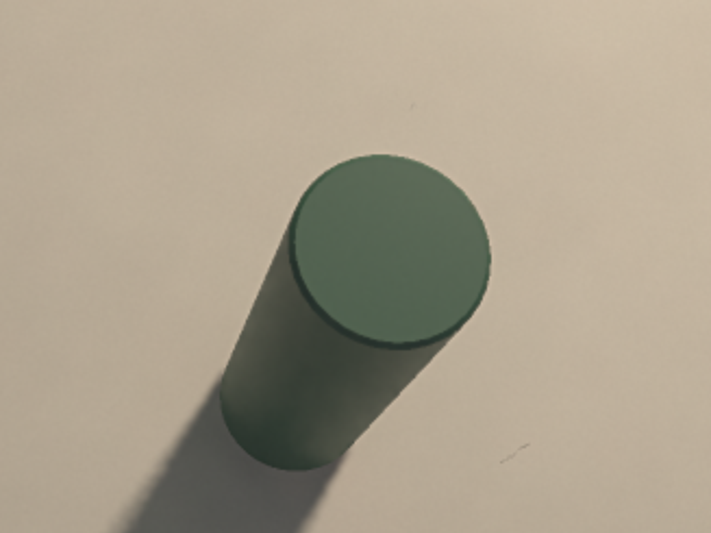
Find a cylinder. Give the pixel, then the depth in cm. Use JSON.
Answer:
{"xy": [353, 307], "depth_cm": 18.7}

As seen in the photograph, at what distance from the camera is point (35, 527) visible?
0.251 meters

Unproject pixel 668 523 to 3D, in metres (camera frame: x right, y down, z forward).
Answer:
(0.064, 0.052, 0.277)

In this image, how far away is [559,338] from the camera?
28.6cm

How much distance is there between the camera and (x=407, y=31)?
0.304 meters

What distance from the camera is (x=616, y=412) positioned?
0.929 ft

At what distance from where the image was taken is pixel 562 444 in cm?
27.8

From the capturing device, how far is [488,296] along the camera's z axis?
11.26 inches

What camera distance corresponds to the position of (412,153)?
11.56 inches

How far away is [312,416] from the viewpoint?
0.738 feet

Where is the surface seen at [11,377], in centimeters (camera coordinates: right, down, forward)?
(-6.5, 2.1, 26.0)
